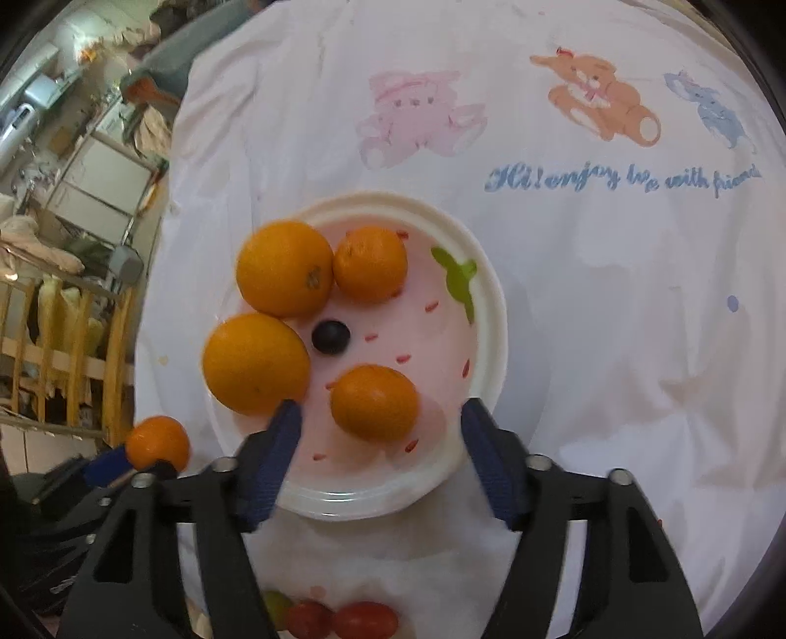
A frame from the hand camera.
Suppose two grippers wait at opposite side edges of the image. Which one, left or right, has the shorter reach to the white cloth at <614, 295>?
Right.

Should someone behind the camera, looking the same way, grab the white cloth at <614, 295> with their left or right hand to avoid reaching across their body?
Right.

